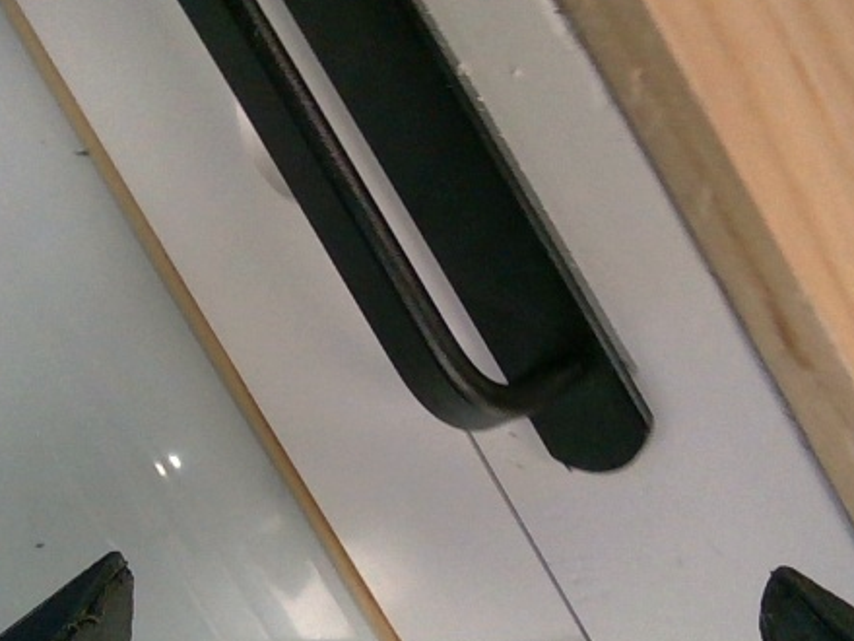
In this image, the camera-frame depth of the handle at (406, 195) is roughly 148 millimetres.
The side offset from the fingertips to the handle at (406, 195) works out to 4 millimetres to the left.
